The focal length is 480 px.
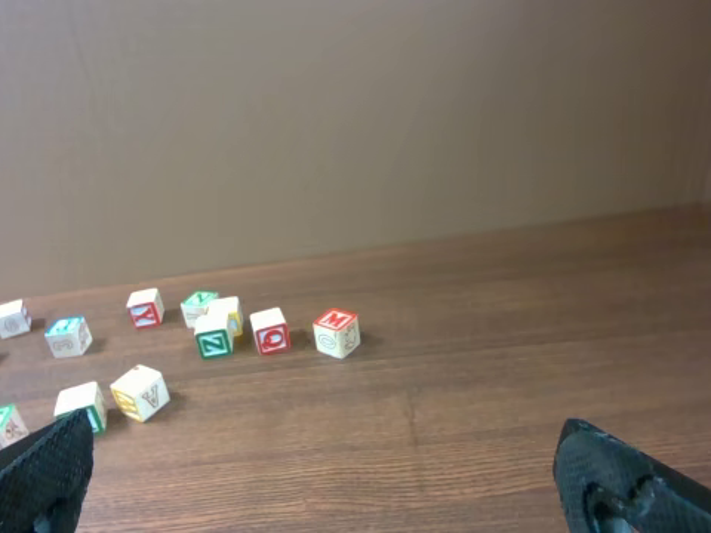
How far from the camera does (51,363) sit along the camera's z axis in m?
0.469

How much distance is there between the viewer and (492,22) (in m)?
0.544

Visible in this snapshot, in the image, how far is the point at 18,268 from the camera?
603mm

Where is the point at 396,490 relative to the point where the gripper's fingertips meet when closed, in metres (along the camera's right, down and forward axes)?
(0.031, 0.106, 0.207)

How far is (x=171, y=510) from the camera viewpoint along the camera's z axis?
0.301 metres

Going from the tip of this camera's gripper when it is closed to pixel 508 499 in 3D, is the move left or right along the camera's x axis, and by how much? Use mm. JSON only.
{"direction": "right", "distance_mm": 97}

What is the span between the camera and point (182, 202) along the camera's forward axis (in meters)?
0.591

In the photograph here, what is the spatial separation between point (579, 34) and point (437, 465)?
0.504 meters

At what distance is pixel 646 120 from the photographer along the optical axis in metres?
0.611

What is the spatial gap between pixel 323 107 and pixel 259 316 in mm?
263

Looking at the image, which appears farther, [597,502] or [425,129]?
[425,129]

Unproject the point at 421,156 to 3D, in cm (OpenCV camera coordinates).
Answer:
(8.0, -13.6, 59.9)

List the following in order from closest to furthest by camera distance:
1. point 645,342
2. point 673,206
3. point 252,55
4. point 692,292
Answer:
1. point 645,342
2. point 692,292
3. point 252,55
4. point 673,206

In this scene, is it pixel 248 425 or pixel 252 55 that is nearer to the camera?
pixel 248 425

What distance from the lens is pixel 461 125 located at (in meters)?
0.588

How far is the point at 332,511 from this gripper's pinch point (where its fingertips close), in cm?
22.8

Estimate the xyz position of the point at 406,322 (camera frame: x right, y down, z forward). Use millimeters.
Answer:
(49, 54, 473)

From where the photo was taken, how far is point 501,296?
49.9cm

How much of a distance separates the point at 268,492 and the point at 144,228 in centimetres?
41.1

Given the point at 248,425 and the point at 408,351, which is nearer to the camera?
the point at 248,425

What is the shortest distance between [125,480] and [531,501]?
26.7 cm

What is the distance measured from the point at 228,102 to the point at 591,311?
17.39 inches

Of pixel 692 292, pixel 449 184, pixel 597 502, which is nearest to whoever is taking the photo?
pixel 597 502

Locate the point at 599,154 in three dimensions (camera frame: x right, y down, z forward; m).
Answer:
(0.306, -0.141, 0.623)

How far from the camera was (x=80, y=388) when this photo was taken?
0.376 meters

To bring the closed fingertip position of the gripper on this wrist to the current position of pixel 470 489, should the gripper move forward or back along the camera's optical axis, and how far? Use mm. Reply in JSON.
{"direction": "forward", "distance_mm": 204}

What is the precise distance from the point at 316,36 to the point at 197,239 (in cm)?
28.6
